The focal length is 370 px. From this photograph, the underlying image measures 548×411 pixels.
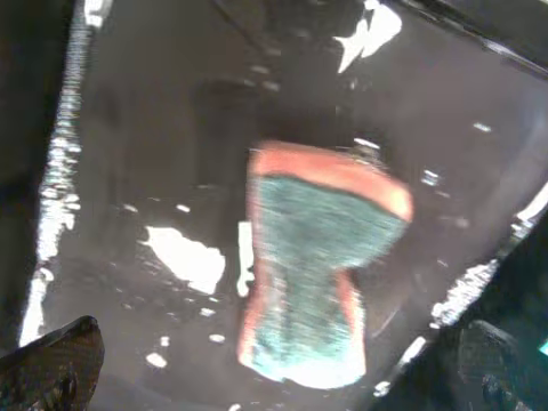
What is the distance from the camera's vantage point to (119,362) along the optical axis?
0.608 ft

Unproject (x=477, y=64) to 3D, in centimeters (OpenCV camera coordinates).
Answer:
(6.4, -4.5, 11.5)

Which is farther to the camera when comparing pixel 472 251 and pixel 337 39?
pixel 472 251

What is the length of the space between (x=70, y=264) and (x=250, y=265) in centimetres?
7.7

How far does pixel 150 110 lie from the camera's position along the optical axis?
0.128 m

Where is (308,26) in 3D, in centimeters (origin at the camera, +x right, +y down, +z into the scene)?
(1.1, -5.5, 11.4)

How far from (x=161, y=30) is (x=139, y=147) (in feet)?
0.133

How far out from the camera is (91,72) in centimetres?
12.3

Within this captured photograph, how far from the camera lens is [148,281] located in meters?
0.161

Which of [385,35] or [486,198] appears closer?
[385,35]

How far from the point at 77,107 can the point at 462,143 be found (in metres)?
0.133

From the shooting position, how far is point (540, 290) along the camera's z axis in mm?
126

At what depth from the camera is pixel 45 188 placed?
139 millimetres

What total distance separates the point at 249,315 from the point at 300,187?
68 mm

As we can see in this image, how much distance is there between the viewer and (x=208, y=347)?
17.7cm

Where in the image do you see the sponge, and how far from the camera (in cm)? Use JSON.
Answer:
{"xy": [321, 274], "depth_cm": 12.8}

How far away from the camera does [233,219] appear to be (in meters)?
0.145
